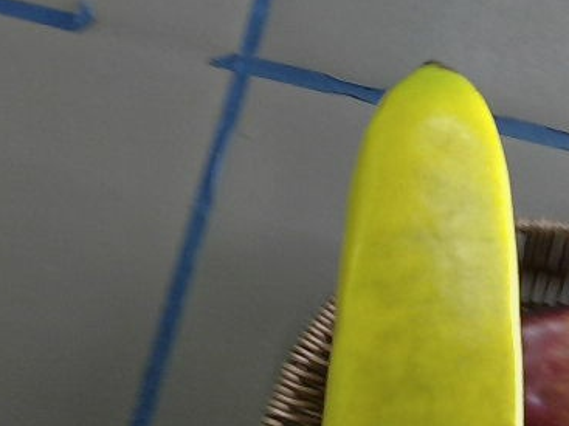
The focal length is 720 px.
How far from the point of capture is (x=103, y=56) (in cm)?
44.0

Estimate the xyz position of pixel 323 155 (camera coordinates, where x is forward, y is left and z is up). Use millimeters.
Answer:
(398, -22, 32)

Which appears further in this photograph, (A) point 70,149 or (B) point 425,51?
(A) point 70,149

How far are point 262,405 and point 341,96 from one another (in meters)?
0.17

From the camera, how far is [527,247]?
30.6cm

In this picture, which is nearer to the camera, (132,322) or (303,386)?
(303,386)

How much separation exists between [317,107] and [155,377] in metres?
0.17

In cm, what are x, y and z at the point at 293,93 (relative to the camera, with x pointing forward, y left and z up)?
(41.0, -0.6, 6.7)

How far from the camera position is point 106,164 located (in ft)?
1.39

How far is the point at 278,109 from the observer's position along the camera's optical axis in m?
0.41

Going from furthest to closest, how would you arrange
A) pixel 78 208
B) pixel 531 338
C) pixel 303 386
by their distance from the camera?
pixel 78 208 > pixel 303 386 > pixel 531 338

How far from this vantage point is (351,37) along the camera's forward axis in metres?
0.41

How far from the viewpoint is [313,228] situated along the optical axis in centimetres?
39.0

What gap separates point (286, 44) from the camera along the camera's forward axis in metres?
0.42

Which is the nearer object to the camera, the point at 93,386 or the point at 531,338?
the point at 531,338

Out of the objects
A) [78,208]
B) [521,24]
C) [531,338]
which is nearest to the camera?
[531,338]

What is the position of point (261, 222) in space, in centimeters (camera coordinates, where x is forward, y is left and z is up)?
(39.7, 1.3, -0.5)

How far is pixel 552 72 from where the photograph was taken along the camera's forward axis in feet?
1.26

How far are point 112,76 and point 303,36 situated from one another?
0.378ft

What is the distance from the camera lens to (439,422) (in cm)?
12.6

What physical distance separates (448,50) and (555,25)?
5.9 cm

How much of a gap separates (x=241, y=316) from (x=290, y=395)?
0.09 metres

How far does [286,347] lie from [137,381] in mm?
84
